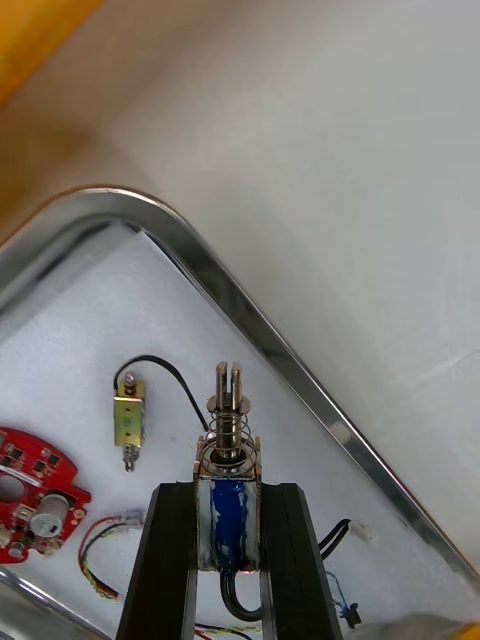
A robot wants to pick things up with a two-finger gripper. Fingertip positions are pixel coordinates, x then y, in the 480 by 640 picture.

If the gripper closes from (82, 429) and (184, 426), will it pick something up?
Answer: Yes

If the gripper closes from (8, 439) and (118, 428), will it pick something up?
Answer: No

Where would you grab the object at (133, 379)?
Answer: [[97, 424], [169, 422]]

